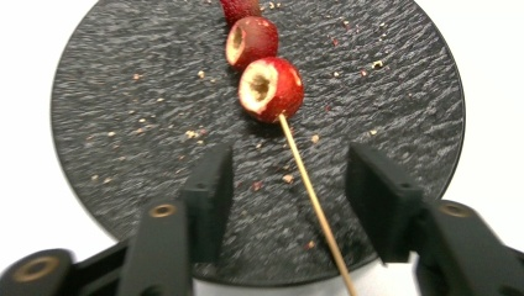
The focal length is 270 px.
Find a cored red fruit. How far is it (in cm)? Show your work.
Pixel: (270, 88)
Edge pixels: (263, 60), (278, 119)
Size in the image = sqrt((278 - 263)^2 + (119 - 60)^2) = 61 px
Real size: about 2.9 cm
Depth = focal length * real size / size in the image = 270 * 2.9 / 61 = 12.8 cm
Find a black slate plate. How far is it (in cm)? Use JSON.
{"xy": [134, 98], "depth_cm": 13.9}
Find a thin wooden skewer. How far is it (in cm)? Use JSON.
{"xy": [328, 233], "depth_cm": 10.9}
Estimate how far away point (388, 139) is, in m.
0.136
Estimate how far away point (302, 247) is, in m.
0.110
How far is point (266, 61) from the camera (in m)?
0.126
